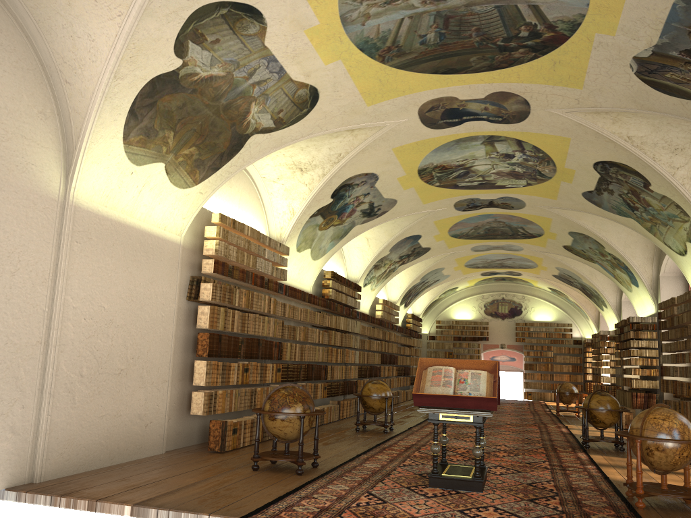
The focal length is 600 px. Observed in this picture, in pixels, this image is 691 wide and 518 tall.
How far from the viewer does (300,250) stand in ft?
57.2

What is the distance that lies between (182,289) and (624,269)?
54.9ft

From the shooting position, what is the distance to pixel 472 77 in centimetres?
1177

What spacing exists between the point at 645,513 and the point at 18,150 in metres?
9.82

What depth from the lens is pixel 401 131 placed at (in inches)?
558

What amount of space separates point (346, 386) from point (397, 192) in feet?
24.2

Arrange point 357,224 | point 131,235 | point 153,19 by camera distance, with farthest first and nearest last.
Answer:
point 357,224 → point 131,235 → point 153,19

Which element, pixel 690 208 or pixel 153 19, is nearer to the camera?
pixel 153 19

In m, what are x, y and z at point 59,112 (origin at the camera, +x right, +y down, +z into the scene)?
(-4.24, -2.34, 8.87)

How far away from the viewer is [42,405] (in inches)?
335

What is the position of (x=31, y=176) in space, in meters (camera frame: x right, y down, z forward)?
(-4.39, -1.32, 8.36)

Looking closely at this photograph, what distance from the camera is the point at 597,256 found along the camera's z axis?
23.3m

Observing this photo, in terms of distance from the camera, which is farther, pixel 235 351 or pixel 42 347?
pixel 235 351

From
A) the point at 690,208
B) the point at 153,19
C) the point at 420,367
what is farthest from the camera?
the point at 690,208

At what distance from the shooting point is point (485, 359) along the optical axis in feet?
131

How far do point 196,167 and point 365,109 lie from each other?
150 inches

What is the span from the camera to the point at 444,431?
10291 mm

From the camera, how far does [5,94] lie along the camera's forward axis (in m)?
7.94

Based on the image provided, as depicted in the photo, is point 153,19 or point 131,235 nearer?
point 153,19

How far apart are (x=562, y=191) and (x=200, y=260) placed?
11.0 m

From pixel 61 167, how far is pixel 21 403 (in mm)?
3436

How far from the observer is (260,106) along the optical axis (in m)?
11.1

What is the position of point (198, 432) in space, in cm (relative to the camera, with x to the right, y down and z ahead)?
(-312, 343, 1274)
